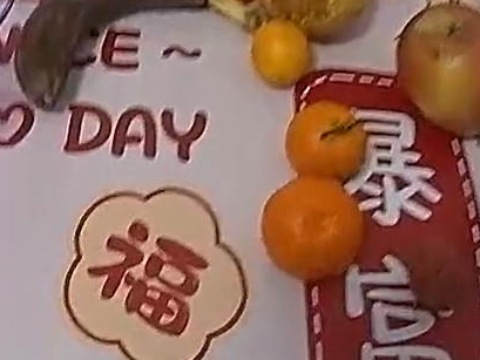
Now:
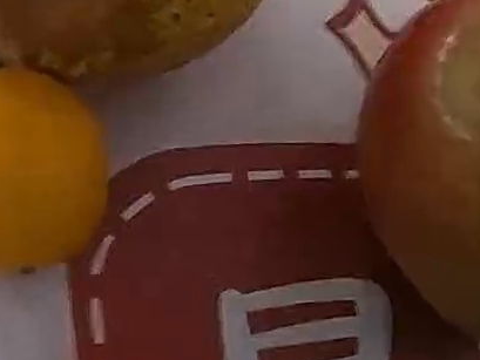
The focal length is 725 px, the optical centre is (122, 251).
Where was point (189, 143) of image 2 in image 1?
[338, 65]
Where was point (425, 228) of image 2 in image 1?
[413, 71]
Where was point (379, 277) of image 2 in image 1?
[410, 116]
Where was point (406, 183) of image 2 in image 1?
[406, 59]
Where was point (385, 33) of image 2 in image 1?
hidden
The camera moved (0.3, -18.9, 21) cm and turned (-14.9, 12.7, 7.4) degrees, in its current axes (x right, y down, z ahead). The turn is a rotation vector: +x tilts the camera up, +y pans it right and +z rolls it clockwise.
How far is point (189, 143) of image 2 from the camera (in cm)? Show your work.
In image 1: (338, 65)
Lens distortion: too large to triangulate
Depth by eye ~ 14.9 cm
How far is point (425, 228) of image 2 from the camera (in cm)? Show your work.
In image 1: (413, 71)
Lens distortion: too large to triangulate
Depth by eye ~ 11.5 cm
